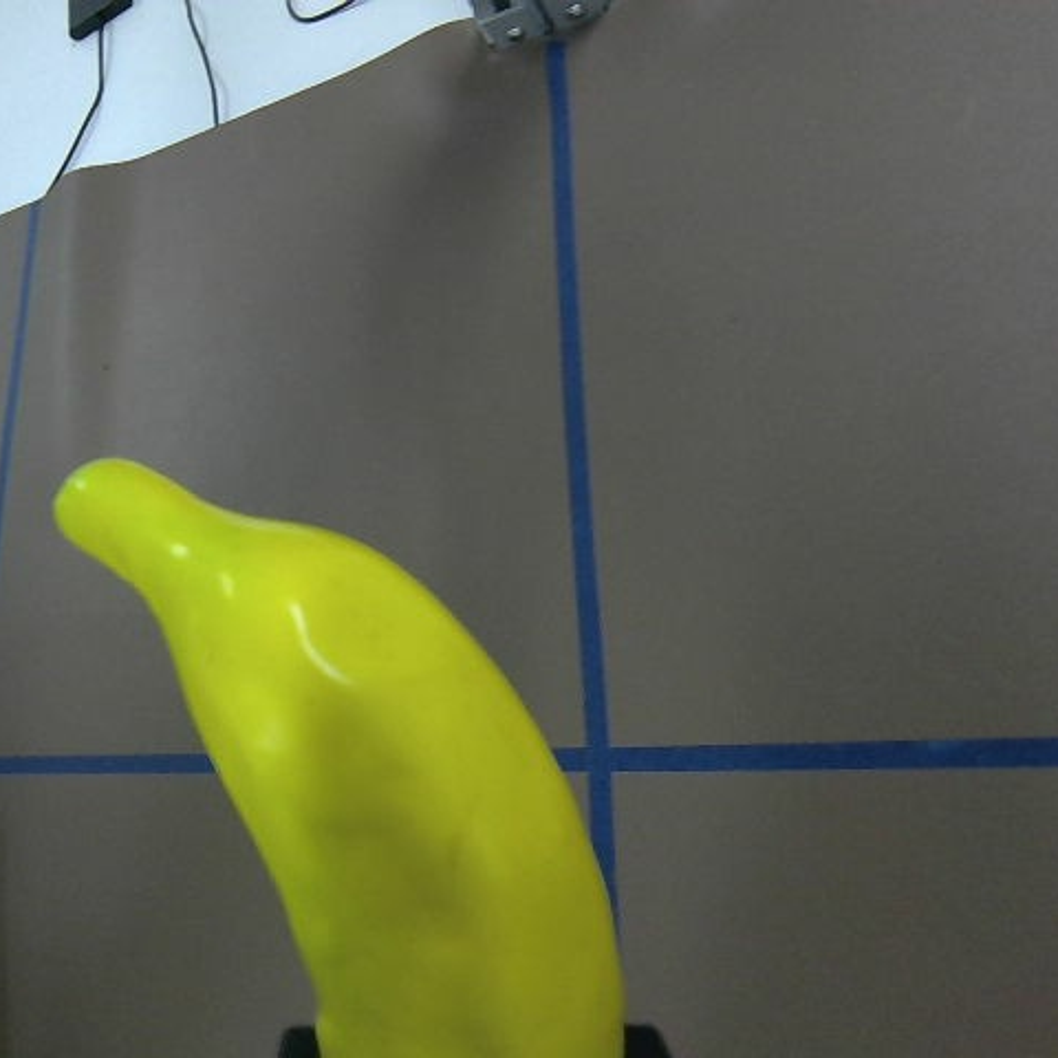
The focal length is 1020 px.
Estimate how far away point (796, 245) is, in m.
0.435
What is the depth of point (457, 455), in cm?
49.7
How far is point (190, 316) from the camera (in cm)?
62.1
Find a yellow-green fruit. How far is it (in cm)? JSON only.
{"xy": [397, 787], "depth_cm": 11.6}
